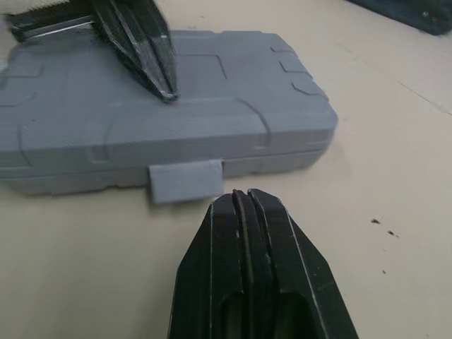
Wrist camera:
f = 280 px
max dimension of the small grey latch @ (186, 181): 0.037 m
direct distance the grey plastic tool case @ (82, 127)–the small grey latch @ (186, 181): 0.055 m
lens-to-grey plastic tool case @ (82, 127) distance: 0.129 m
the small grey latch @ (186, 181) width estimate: 0.019 m
